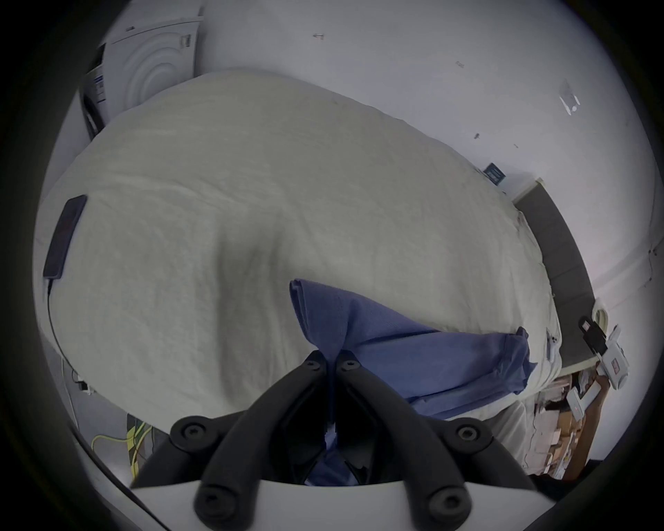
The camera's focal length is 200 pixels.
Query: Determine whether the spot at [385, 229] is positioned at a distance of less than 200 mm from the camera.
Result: no
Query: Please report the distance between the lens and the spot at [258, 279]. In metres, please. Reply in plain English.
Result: The z-distance from the camera to the spot at [258, 279] is 0.230 m.
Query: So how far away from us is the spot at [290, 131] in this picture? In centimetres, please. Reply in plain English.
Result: The depth of the spot at [290, 131] is 38.1 cm.
